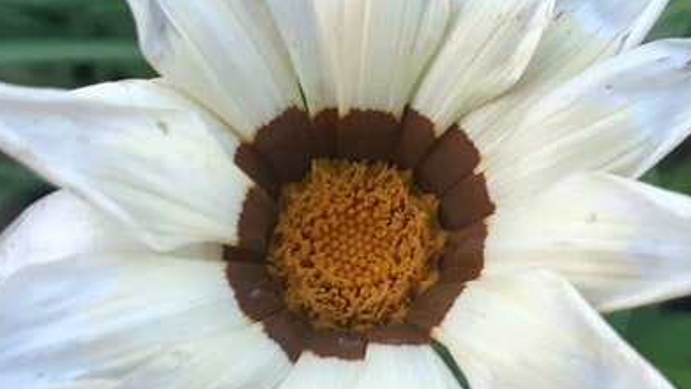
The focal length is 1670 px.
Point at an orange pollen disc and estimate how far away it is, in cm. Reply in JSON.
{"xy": [354, 244], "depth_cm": 15.3}
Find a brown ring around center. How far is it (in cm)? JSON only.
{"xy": [357, 147], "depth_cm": 15.5}
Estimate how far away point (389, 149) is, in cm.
15.5
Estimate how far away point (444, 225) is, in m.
0.154
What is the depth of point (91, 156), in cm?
12.9
